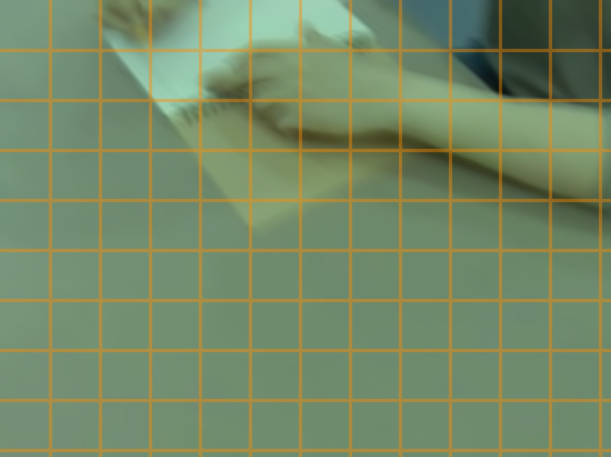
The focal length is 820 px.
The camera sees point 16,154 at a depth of 67.8 cm.
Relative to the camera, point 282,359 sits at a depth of 55.8 cm.
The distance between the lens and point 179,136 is 68.7 cm.
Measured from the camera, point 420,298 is 58.8 cm away.
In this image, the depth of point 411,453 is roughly 51.3 cm.
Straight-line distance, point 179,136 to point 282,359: 23.0 cm.
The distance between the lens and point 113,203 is 64.3 cm.
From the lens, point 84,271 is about 60.4 cm away.
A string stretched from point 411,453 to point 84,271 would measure 27.6 cm.
